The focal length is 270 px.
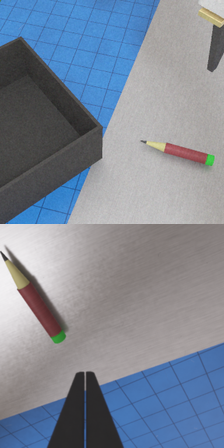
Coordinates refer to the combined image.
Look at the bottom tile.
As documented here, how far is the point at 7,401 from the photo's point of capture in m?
0.313

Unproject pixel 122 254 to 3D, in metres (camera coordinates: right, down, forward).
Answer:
(0.009, -0.069, 0.229)

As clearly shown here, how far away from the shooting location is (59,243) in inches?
8.66

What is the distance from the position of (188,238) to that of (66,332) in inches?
5.49

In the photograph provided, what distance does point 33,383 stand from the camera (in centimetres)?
30.1

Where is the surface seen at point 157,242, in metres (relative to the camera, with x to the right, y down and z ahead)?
(0.038, -0.078, 0.225)

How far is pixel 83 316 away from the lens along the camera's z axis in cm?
25.8

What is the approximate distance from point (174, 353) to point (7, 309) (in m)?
0.175

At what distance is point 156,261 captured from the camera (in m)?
0.234

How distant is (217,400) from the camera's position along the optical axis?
1.118 feet

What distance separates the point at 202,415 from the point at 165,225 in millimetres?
247

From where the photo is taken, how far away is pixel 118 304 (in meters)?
0.254

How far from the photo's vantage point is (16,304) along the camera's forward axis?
0.808ft

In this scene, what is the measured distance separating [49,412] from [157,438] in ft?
0.506

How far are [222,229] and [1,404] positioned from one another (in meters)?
0.292

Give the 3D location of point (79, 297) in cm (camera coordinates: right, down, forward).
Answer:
(-3.0, -3.5, 24.8)

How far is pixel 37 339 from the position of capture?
0.269 m

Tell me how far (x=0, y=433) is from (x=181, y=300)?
0.278 metres
